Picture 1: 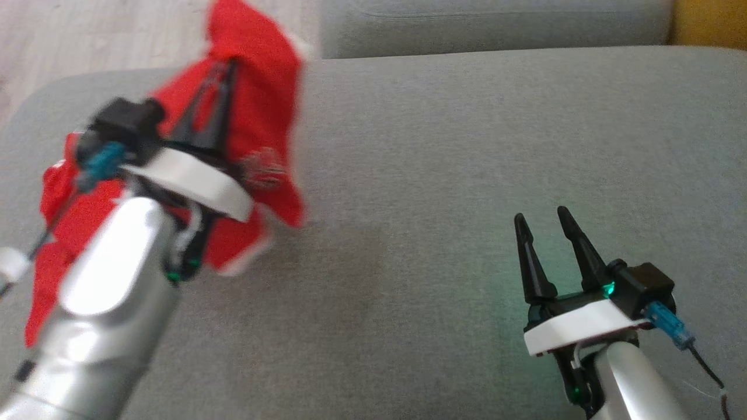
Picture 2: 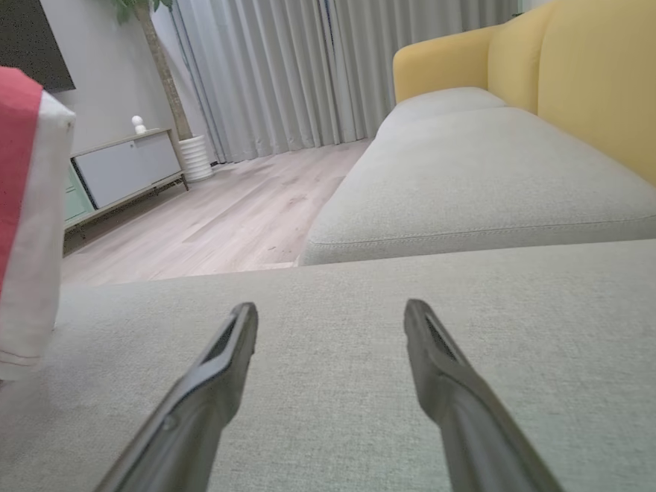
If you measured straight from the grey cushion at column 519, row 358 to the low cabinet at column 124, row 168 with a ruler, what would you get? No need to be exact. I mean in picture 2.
271 cm
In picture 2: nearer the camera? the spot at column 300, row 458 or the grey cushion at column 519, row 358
the spot at column 300, row 458
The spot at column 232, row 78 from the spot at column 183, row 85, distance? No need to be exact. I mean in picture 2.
47 cm
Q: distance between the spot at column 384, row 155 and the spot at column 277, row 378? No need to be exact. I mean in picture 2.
79 cm
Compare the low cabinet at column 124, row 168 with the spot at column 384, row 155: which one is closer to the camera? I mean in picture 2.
the spot at column 384, row 155
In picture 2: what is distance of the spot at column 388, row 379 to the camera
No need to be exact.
22 cm
